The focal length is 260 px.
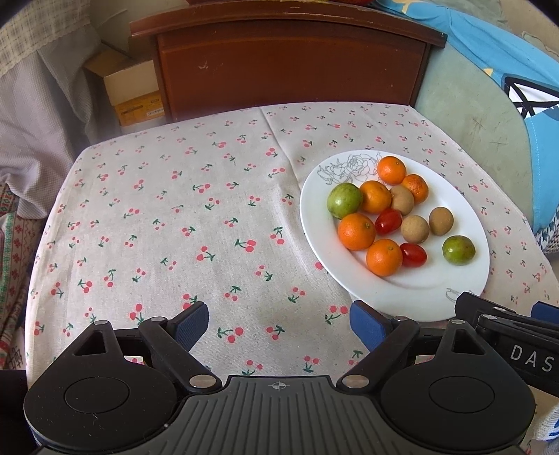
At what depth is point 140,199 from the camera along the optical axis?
246mm

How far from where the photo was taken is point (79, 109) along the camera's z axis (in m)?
0.337

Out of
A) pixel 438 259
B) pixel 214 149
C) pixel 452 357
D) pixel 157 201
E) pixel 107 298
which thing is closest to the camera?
pixel 452 357

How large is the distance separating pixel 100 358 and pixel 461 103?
1.640ft

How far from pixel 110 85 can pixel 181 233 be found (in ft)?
1.345

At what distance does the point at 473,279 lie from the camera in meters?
0.190

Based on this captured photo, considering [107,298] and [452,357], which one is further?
[107,298]

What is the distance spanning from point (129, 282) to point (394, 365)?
20.6cm

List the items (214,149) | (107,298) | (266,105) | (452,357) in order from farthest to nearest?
(266,105) > (214,149) > (107,298) > (452,357)

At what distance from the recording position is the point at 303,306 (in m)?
0.191

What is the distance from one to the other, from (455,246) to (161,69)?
0.428m

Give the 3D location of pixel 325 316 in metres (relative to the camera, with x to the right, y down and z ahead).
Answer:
(0.033, 0.055, 0.186)

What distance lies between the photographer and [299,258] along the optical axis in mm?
214

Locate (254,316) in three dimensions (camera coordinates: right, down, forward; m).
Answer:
(-0.019, 0.054, 0.186)

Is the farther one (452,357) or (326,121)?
(326,121)

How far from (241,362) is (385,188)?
0.192 metres

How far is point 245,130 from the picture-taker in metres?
0.314

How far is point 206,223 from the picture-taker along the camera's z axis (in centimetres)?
23.1

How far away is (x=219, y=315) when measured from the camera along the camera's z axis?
18.5 centimetres

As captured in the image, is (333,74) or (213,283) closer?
(213,283)

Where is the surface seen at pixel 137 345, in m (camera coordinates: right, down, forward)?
(-0.055, 0.040, 0.084)

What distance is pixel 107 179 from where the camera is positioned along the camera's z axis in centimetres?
26.4

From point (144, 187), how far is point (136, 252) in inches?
3.37
